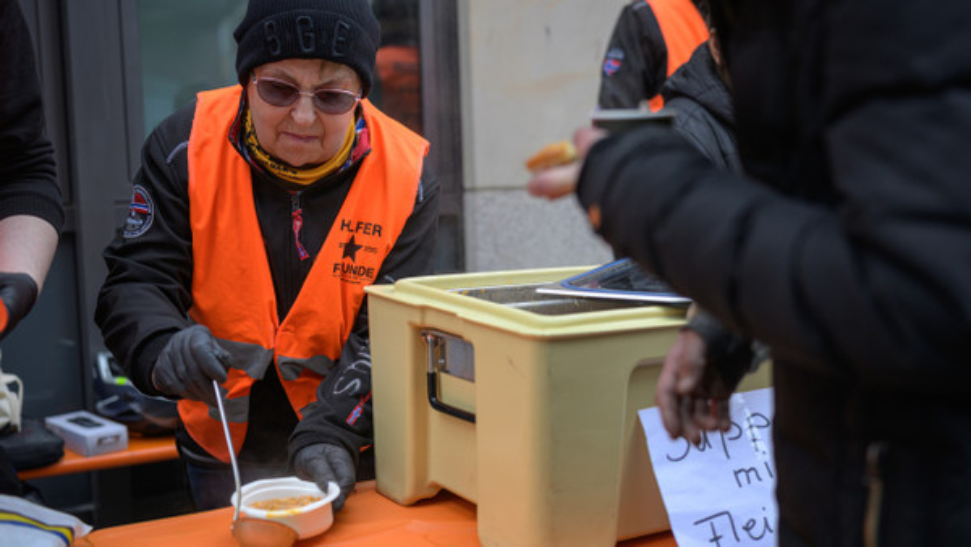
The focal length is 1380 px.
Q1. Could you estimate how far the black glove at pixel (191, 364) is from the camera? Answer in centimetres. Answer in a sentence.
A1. From the viewpoint of this photo, the black glove at pixel (191, 364) is 157.3 centimetres away.

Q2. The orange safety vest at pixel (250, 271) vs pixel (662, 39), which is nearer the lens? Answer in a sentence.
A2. Looking at the orange safety vest at pixel (250, 271) and pixel (662, 39), the camera sits closer to the orange safety vest at pixel (250, 271).

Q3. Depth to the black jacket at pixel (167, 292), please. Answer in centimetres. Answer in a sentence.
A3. From the viewpoint of this photo, the black jacket at pixel (167, 292) is 182.0 centimetres away.

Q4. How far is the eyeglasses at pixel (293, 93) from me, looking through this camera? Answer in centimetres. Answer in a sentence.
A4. Measured from the camera, the eyeglasses at pixel (293, 93) is 180.6 centimetres away.

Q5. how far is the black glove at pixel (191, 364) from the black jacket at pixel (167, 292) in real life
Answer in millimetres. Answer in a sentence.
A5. The actual distance between the black jacket at pixel (167, 292) and the black glove at pixel (191, 364) is close to 273 millimetres.

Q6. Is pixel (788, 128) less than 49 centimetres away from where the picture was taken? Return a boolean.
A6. false

